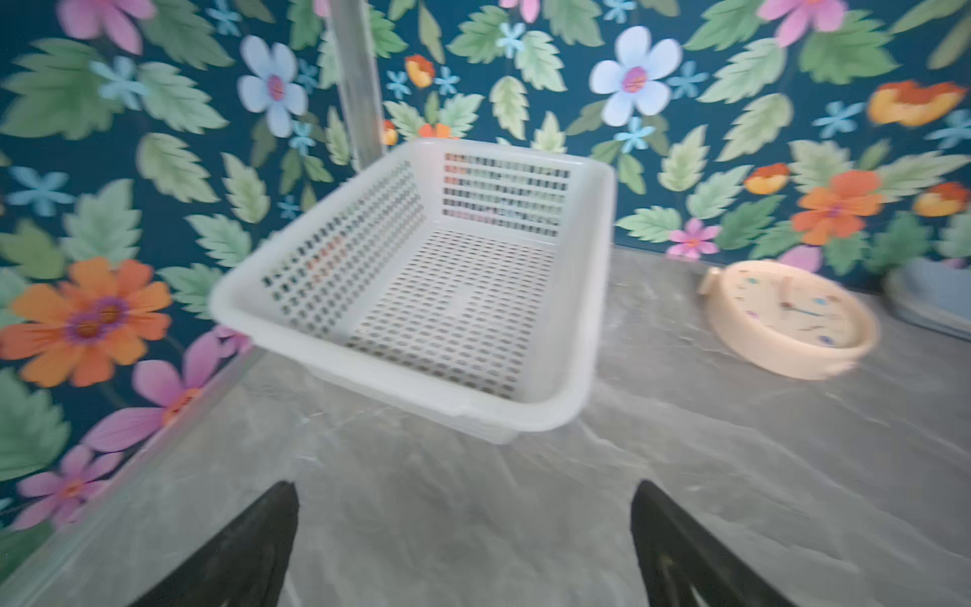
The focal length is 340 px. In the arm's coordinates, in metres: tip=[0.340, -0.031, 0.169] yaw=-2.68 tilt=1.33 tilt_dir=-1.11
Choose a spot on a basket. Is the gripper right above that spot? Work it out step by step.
Basket: pixel (593, 294)
Where the gripper would land: below the image
Error right in the image ≈ 0.092 m
Error up in the image ≈ 0.149 m
Image right, in the arm's axes = (cos(yaw), sin(yaw)) = (cos(-2.68), sin(-2.68)) = (-0.895, -0.445)
Image up, in the arm's axes = (-sin(yaw), cos(yaw)) = (0.445, -0.895)
Move = error right × image right + error up × image up = 0.092 × (-0.895, -0.445) + 0.149 × (0.445, -0.895) = (-0.016, -0.174) m
Goal = tip + move = (0.340, -0.031) + (-0.016, -0.174) = (0.324, -0.205) m
Length of the move = √((-0.016)² + (-0.174)²) = 0.175 m
Lined up (within 0.02 m)? 0.175 ≥ 0.02, so no
